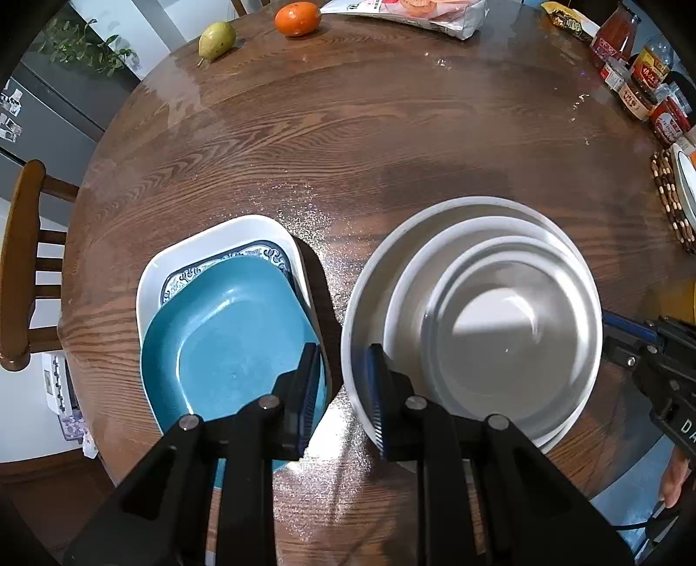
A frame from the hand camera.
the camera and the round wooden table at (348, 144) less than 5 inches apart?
No.
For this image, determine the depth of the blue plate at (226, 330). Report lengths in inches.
6.2 inches.
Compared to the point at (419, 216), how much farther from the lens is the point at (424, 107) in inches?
3.1 inches.
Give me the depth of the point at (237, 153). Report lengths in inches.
8.1 inches.
